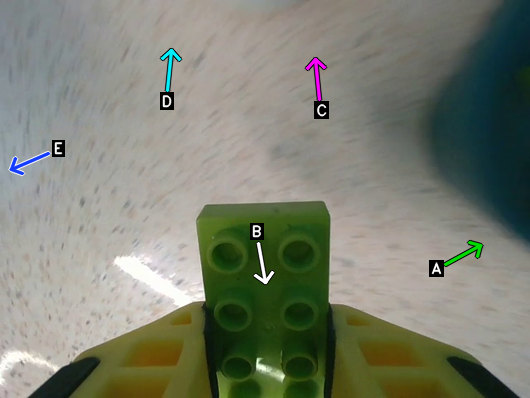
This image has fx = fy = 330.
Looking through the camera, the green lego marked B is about 3.1 inches away.
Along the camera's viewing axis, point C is 6.6 inches out.
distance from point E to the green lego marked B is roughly 7.4 inches
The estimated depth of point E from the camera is 7.4 inches.
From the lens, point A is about 6.8 inches away.
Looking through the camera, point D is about 6.7 inches away.
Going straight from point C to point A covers 5.2 inches.
